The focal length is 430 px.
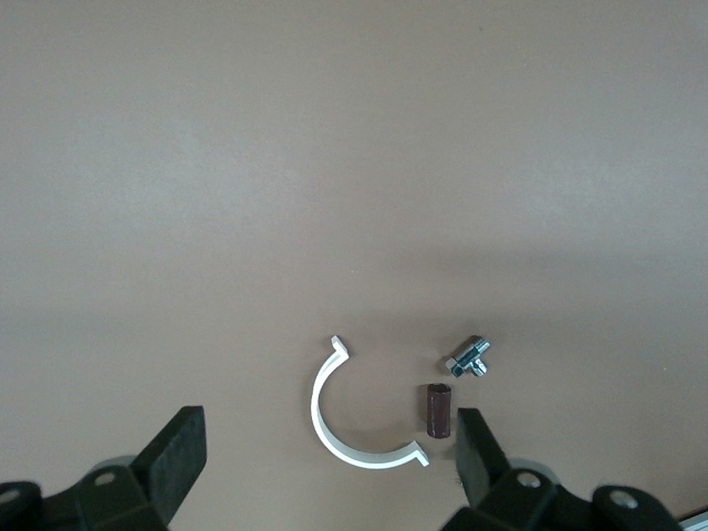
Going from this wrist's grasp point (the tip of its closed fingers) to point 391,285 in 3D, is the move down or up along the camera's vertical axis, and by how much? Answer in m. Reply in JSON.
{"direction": "up", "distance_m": 0.043}

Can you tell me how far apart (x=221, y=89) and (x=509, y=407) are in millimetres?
529

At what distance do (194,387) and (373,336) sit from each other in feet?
0.766

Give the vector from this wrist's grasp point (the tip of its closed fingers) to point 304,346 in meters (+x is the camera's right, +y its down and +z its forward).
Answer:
(-0.055, 0.033, 0.370)

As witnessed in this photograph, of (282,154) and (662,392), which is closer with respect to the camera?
(282,154)

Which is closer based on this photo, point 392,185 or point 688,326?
point 392,185

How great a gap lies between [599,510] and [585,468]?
57.9 cm

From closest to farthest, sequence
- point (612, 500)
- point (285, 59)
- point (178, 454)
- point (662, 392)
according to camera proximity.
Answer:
point (612, 500) → point (178, 454) → point (285, 59) → point (662, 392)

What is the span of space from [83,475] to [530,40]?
30.26 inches

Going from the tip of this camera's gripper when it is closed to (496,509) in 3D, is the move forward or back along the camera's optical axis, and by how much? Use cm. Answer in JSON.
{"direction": "back", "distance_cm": 7.2}

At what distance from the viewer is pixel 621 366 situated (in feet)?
1.823

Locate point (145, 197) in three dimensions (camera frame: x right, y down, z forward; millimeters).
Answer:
(-250, -86, 503)

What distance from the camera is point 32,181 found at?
495 millimetres

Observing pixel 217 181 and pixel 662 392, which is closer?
pixel 217 181

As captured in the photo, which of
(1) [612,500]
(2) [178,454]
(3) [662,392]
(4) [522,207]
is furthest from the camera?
(3) [662,392]

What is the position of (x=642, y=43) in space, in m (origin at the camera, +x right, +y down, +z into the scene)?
(0.336, -0.267, 0.502)

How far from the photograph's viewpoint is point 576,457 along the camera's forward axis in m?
0.570

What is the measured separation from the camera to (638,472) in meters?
0.577

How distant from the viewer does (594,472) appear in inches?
22.61

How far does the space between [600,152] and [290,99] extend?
0.377m

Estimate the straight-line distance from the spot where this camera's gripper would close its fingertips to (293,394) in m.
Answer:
0.395

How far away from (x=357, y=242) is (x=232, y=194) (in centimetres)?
15.9

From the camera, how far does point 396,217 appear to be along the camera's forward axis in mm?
518

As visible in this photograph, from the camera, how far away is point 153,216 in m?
0.506

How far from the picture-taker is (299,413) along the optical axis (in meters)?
0.545

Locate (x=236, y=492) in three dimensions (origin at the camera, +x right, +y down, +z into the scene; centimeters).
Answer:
(-15.8, 29.1, 55.6)

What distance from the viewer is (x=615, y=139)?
20.28 inches
